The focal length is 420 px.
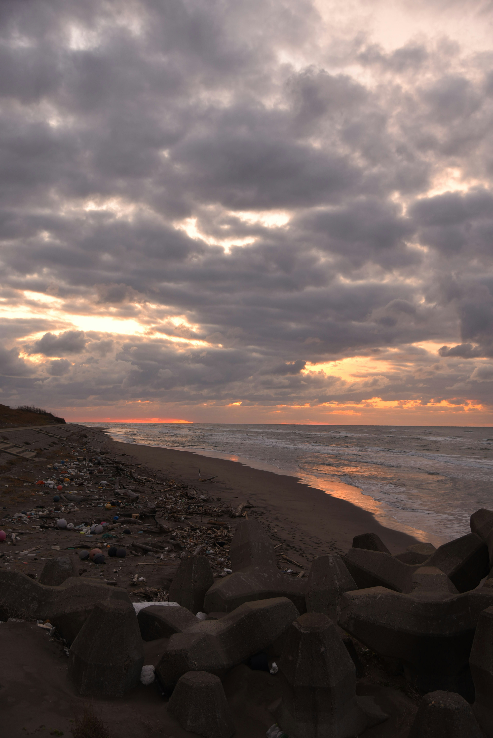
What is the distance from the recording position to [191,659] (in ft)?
8.54

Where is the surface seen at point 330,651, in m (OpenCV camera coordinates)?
(0.46, 1.54, 2.31)

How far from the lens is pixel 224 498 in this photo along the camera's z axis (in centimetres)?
1177

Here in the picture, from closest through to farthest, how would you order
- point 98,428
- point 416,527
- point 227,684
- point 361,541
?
point 227,684
point 361,541
point 416,527
point 98,428

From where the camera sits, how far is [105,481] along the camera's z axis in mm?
11938

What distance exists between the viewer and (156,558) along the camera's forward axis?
5953 mm

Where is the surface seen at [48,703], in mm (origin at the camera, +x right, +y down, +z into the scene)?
(-1052, 1779, 2256)

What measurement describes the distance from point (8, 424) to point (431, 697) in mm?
30316

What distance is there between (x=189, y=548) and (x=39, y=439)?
1761 cm

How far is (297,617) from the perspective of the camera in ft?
9.70

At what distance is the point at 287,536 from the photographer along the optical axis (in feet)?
26.8

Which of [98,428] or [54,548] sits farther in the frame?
[98,428]

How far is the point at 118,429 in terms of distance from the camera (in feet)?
246

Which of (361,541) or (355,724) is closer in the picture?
(355,724)

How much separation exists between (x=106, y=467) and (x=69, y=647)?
1282cm

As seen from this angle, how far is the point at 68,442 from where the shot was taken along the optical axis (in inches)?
960

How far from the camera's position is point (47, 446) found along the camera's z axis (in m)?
20.0

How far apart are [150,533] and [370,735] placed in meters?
5.49

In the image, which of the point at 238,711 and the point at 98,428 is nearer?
the point at 238,711

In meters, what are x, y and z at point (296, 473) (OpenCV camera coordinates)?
(2.23, 4.67, 19.00)

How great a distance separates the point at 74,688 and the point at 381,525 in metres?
8.68

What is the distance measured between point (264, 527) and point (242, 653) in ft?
18.7

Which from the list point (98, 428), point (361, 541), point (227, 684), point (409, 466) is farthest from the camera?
point (98, 428)
